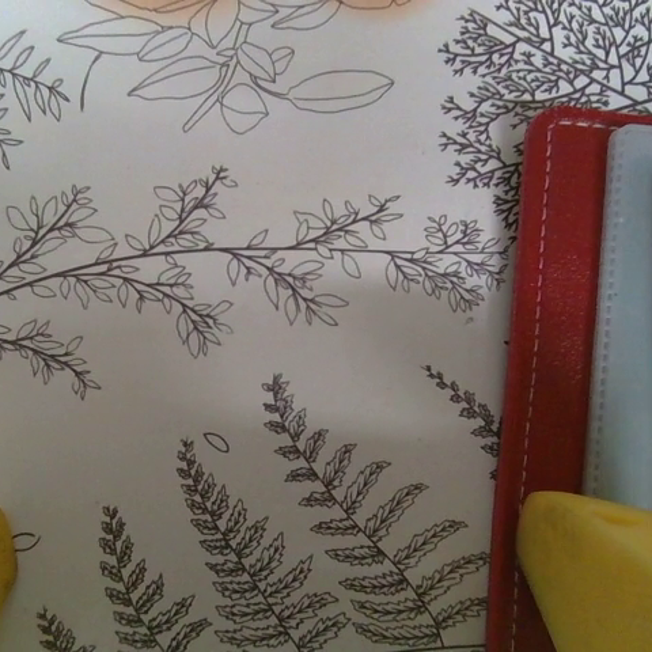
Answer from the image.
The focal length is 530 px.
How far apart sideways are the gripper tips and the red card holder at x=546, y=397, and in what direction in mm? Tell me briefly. Around 50 mm right.
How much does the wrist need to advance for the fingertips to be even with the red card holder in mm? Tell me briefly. Around 11 mm to go.
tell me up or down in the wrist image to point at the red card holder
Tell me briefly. Needs to go up.
